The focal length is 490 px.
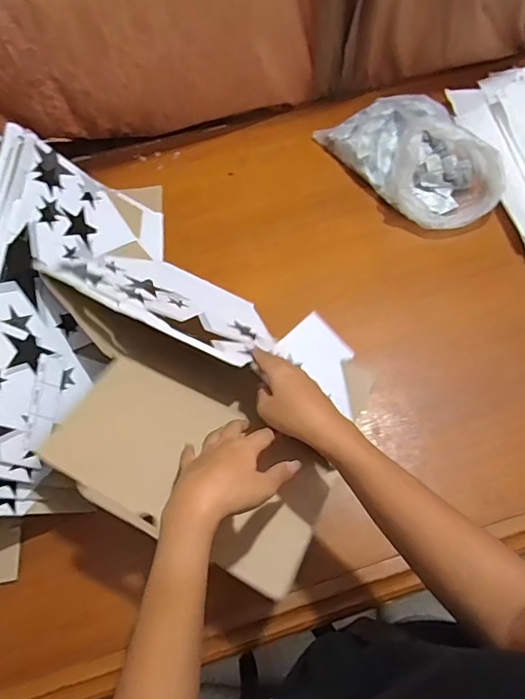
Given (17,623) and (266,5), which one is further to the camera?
(266,5)

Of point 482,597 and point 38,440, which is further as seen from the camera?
point 38,440

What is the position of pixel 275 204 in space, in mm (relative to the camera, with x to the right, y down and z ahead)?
(21, -229, 769)

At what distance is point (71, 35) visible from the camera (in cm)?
62.4

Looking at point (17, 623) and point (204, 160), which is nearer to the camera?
point (17, 623)

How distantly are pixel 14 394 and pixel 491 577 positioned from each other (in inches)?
18.33

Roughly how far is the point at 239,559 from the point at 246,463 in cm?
12.1

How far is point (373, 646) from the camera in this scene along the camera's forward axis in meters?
0.382

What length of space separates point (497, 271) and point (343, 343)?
259 millimetres

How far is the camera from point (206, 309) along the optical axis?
620mm

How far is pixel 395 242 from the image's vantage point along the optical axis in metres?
0.716

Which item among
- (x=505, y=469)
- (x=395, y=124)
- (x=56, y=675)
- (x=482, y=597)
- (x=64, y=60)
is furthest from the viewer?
(x=395, y=124)

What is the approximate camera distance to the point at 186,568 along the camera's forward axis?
1.055 ft

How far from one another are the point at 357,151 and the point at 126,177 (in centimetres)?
37.4

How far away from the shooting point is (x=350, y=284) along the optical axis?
709 mm

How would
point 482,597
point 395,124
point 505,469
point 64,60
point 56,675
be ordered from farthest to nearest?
point 395,124
point 64,60
point 505,469
point 56,675
point 482,597

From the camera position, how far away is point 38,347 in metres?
0.546

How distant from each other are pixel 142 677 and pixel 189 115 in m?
0.797

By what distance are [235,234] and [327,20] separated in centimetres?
35.3

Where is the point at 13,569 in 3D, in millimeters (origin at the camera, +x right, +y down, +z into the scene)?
(-274, 242, 527)

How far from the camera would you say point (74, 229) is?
25.13 inches

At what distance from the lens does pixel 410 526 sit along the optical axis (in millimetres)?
368

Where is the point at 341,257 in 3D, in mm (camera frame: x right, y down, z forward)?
(116, -137, 723)
